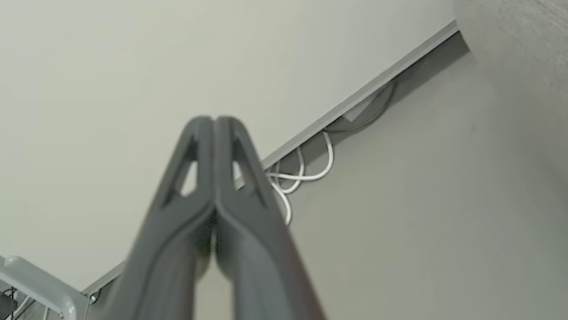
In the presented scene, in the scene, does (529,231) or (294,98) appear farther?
(294,98)

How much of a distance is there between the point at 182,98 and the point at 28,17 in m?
0.26

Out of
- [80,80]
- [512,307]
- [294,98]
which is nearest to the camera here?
[512,307]

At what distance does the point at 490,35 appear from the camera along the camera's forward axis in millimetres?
385

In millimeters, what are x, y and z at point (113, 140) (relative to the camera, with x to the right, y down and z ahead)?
(-288, -30, 802)

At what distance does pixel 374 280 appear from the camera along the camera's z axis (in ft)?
2.28

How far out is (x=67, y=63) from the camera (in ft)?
2.31

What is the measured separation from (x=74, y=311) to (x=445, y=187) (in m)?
0.75

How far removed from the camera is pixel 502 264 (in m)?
0.60

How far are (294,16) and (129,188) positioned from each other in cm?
42.1

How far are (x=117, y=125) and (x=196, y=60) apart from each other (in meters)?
0.18

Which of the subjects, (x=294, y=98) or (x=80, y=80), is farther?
(x=294, y=98)

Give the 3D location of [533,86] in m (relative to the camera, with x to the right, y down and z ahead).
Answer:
(0.163, -0.049, 0.343)

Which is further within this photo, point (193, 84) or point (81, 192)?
point (81, 192)

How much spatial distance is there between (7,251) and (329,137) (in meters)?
0.66

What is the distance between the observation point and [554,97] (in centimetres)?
31.7

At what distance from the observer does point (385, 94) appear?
89.2cm

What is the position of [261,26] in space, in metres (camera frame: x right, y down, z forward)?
(-0.034, -0.198, 0.723)

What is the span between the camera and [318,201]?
33.51 inches

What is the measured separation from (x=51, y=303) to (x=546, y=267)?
34.62 inches

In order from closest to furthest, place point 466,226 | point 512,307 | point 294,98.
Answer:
point 512,307 → point 466,226 → point 294,98

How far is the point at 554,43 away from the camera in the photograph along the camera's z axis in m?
0.30

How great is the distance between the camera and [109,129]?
2.586 feet
